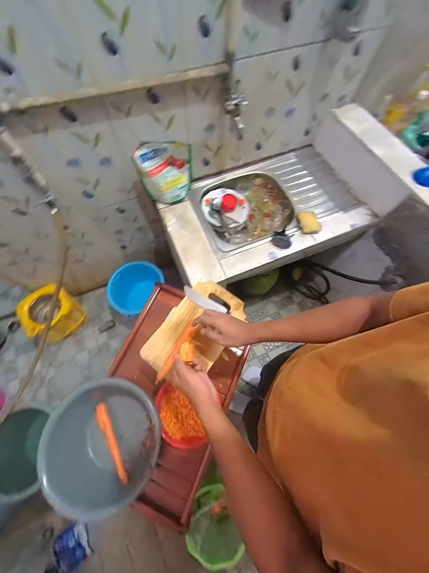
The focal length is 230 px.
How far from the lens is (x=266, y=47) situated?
29.81 inches

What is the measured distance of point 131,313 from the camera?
4.011 feet

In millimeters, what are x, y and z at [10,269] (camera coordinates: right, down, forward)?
(-941, -79, 1051)

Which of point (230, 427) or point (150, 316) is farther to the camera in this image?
point (150, 316)

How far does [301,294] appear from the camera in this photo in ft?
4.980

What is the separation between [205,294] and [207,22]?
26.68 inches

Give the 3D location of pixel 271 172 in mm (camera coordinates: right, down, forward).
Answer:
(262, -519, 1041)

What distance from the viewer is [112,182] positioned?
84.9cm

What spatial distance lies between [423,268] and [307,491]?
0.932 metres

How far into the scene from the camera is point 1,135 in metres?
0.611

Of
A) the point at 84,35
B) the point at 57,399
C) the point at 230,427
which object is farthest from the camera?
the point at 57,399

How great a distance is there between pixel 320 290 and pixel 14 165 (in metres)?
1.552

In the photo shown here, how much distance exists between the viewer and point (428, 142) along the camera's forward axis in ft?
4.074

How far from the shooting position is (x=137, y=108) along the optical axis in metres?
0.684

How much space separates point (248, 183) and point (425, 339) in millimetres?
990

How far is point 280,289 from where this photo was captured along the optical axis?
4.954 ft

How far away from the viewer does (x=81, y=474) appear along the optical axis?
60.5 cm

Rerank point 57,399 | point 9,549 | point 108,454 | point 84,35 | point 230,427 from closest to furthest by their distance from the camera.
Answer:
point 230,427, point 84,35, point 108,454, point 9,549, point 57,399

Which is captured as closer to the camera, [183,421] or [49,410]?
[183,421]

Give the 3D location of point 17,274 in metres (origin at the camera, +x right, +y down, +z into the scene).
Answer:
(-0.946, -0.059, 1.095)

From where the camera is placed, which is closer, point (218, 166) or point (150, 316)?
point (150, 316)

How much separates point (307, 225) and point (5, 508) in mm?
1701

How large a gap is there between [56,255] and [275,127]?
112.7 centimetres
